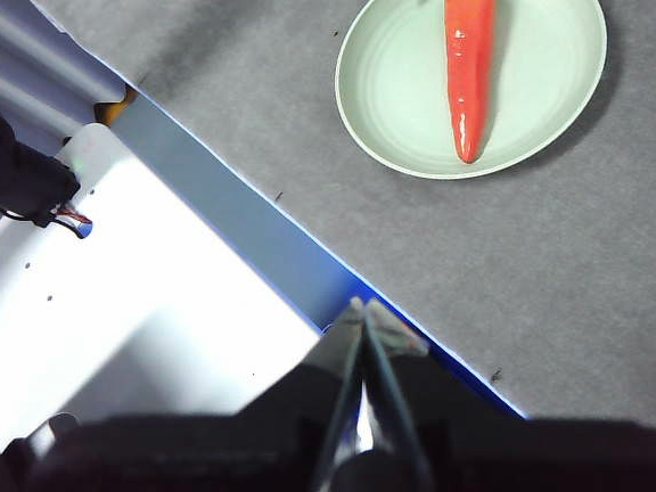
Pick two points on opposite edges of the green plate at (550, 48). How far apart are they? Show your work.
Real size ≈ 19.7 cm
Edges: (337, 103), (605, 32)
Apparent size = √((605 − 337)² + (103 − 32)²) = 277 px
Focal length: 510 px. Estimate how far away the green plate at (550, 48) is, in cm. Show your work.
Depth = focal length × real size / apparent size = 510 × 19.7 / 277 = 36.3 cm
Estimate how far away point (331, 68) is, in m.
0.448
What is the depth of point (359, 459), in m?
0.094
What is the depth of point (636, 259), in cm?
31.9
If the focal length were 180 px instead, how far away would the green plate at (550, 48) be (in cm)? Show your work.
Depth = focal length × real size / apparent size = 180 × 19.7 / 277 = 12.8 cm
